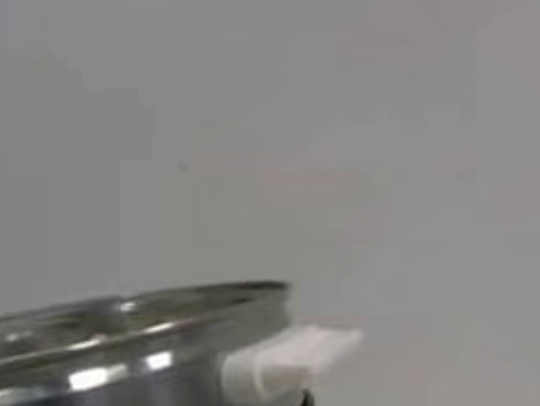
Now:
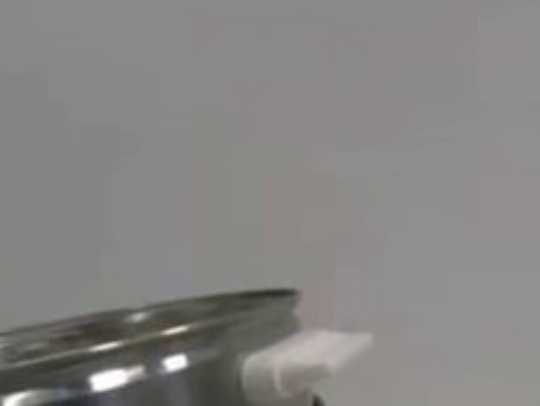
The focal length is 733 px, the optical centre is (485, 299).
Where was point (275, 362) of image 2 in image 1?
[256, 363]
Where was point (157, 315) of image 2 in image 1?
[145, 305]
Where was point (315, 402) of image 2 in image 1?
[305, 399]
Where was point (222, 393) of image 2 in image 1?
[205, 393]
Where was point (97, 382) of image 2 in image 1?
[76, 381]
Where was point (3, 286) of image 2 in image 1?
[2, 271]
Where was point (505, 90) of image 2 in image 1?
[511, 78]
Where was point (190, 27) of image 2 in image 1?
[192, 10]
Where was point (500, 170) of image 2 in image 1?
[506, 161]
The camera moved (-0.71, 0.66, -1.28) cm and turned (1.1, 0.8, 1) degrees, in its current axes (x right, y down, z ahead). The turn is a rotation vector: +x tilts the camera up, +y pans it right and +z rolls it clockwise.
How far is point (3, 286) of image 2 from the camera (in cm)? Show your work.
Match in image 1: (2, 271)
Lens distortion: too large to triangulate
Depth ≈ 73.9 cm
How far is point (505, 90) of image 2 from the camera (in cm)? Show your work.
Match in image 1: (511, 78)
Lens distortion: small
With the camera's turn undone = (511, 78) rotated by (-1.1, -0.8, -1) degrees = (497, 93)
Parallax in x = 497 - 505 = -8 px, too small to triangulate
Depth ≈ 67.5 cm
